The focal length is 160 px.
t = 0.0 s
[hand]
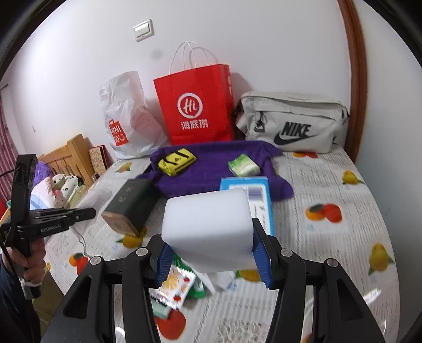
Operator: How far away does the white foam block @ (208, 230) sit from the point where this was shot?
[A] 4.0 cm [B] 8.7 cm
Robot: B
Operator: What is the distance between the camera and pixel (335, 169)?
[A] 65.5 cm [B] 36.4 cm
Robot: B
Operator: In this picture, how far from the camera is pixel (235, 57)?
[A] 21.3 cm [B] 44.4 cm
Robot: B
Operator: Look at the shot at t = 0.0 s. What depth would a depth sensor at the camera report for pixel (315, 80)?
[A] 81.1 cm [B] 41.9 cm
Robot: B
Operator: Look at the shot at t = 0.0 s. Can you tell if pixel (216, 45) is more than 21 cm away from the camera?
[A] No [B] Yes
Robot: B
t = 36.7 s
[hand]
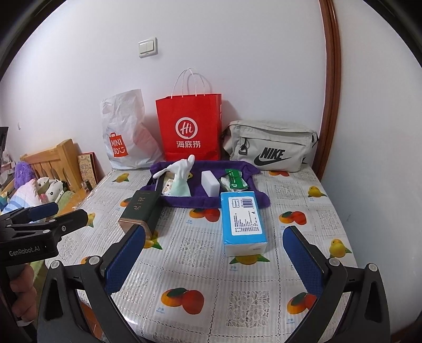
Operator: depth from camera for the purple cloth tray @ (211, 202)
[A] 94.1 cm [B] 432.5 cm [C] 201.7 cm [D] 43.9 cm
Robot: D
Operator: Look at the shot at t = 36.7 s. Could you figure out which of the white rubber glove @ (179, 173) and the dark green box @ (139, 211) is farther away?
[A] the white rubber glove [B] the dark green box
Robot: A
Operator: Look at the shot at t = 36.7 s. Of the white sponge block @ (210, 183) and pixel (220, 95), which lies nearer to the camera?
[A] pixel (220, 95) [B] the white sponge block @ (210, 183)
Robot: B
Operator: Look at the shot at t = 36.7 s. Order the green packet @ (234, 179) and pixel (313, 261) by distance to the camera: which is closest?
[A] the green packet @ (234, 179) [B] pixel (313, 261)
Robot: B
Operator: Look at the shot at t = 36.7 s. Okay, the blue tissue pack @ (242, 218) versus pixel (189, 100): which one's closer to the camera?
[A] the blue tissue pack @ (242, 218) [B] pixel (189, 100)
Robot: A
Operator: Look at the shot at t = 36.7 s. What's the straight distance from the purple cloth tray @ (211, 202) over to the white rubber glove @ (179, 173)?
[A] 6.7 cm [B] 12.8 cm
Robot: B
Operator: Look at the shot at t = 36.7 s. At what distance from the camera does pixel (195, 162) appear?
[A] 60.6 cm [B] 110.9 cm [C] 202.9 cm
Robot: A
